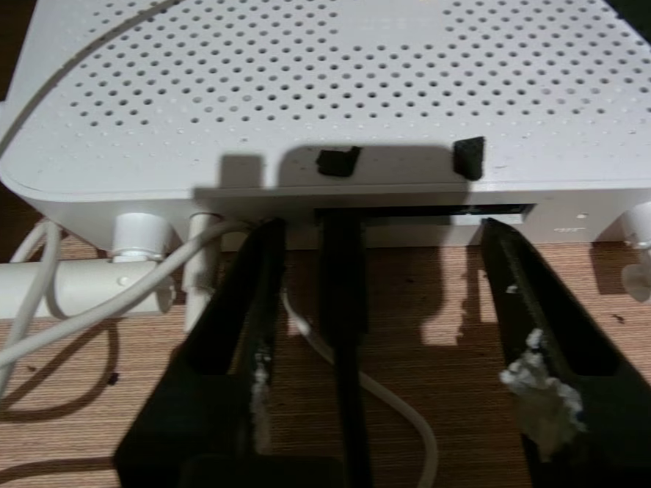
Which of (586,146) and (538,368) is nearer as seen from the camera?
(538,368)

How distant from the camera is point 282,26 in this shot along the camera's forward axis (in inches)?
5.27

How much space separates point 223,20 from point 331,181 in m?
0.060

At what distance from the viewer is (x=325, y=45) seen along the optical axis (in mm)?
130

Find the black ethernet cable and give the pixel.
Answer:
(343,304)

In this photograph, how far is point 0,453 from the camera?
127 mm

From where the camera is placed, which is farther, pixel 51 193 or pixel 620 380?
pixel 51 193

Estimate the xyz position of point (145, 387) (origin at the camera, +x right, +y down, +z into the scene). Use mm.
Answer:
(-50, 40, 132)

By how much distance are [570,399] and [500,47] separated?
9.5 centimetres

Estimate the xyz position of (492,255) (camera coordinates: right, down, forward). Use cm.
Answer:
(4.2, 0.3, 11.9)

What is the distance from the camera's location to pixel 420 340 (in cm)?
13.2

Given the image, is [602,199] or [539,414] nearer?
[539,414]

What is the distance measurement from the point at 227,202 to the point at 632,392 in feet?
0.304

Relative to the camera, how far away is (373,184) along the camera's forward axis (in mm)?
114

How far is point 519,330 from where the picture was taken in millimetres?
100

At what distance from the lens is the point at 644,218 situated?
117 mm

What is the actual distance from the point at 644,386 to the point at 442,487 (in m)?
0.060

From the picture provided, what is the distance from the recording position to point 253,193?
0.115 meters
